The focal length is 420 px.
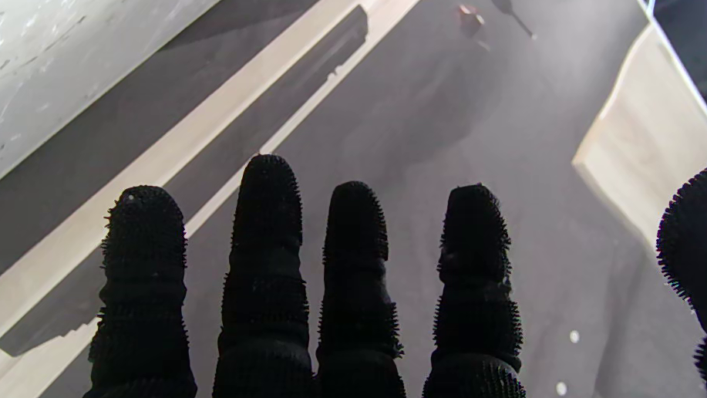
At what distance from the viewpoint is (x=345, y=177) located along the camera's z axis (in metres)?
0.586

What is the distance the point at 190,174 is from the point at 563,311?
650 mm

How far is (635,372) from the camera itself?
2.631 ft

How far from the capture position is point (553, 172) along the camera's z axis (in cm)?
78.0

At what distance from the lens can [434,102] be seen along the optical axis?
2.231 feet

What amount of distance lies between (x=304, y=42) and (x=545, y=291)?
567 millimetres

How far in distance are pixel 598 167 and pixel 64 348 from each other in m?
0.906

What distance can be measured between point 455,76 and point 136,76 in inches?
19.01

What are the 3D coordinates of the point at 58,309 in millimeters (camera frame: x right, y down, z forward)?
(-280, 105, 401)

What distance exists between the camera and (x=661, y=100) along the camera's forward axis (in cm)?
98.5

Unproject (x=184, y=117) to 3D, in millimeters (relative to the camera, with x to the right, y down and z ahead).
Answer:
(-199, -96, 494)

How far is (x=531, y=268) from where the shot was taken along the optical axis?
0.722 m

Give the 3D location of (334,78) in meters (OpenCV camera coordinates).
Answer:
(-0.028, -0.174, 0.602)

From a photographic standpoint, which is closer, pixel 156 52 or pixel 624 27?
pixel 156 52

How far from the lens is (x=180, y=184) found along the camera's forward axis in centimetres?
48.0

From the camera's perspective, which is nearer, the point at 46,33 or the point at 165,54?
the point at 46,33

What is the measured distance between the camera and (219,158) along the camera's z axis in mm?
508

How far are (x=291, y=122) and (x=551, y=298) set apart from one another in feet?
1.747

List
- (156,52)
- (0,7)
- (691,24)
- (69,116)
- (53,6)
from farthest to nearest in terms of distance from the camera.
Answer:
(691,24)
(156,52)
(69,116)
(53,6)
(0,7)

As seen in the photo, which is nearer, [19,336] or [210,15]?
[19,336]

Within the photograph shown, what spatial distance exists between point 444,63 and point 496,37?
0.474 feet

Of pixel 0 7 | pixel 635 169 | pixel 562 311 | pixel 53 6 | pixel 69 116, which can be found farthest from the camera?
pixel 635 169

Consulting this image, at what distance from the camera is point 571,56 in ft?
2.791
